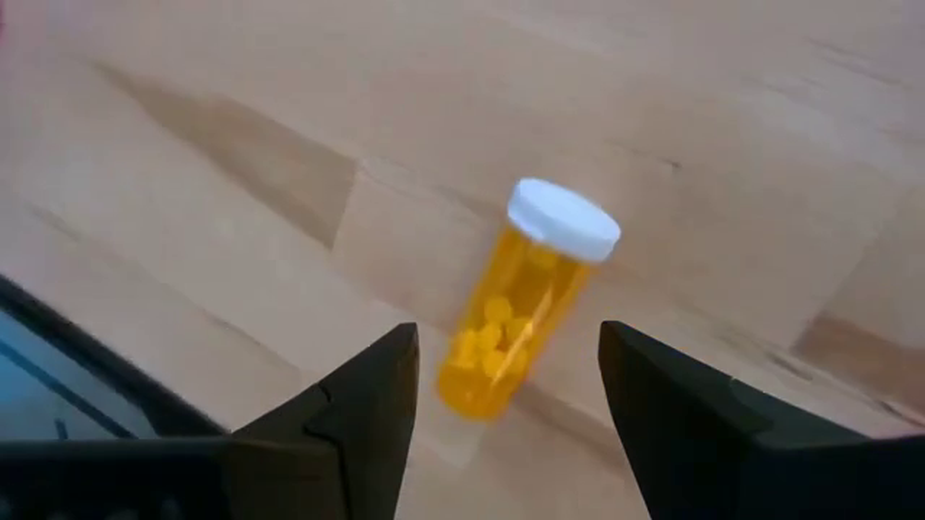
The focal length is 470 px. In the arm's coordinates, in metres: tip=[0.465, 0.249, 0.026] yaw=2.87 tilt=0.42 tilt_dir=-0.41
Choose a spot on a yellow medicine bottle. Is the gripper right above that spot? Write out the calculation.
Yellow medicine bottle: at (560, 236)
Going straight down, the gripper lands at: (538, 311)
Error right in the image ~ 0.006 m
Error up in the image ~ 0.023 m
Image right, in the arm's axes = (cos(yaw), sin(yaw)) = (cos(2.87), sin(2.87)) = (-0.963, 0.268)
Image up, in the arm's axes = (-sin(yaw), cos(yaw)) = (-0.268, -0.963)
Move = error right * image right + error up * image up = 0.006 * (-0.963, 0.268) + 0.023 * (-0.268, -0.963) = (-0.012, -0.021) m
Goal = tip + move = (0.465, 0.249) + (-0.012, -0.021) = (0.453, 0.228) m
Length of the move = sqrt((-0.012)**2 + (-0.021)**2) = 0.024 m
Lined up (within 0.02 m)? 0.024 >= 0.02, so no
